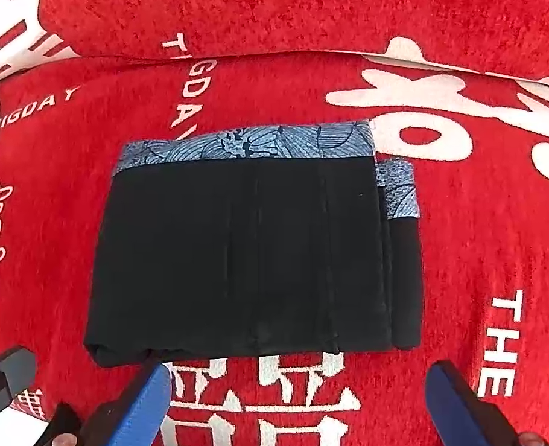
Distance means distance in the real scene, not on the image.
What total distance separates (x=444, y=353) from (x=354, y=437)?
0.118m

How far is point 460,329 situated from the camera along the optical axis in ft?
1.014

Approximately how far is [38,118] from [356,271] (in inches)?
19.75

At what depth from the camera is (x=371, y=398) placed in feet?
1.013

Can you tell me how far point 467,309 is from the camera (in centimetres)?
31.3

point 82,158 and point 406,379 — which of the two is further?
point 82,158

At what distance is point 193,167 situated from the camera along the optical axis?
0.327 meters

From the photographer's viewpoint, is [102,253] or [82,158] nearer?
[102,253]

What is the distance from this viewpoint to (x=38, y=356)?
37.9 centimetres

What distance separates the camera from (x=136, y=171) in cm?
33.4

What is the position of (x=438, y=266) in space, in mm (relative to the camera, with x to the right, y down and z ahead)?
(157, 40, 329)

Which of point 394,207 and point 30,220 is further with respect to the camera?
point 30,220

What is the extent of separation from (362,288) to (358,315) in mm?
22

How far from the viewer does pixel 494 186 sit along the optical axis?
34.5 cm

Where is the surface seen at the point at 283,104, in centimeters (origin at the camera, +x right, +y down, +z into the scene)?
(0.9, -13.6, 40.8)

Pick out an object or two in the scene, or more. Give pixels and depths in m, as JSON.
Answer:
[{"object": "red sofa seat", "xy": [534, 278], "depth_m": 0.308}]

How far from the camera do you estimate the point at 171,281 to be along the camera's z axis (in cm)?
30.0

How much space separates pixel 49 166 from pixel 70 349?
0.804ft
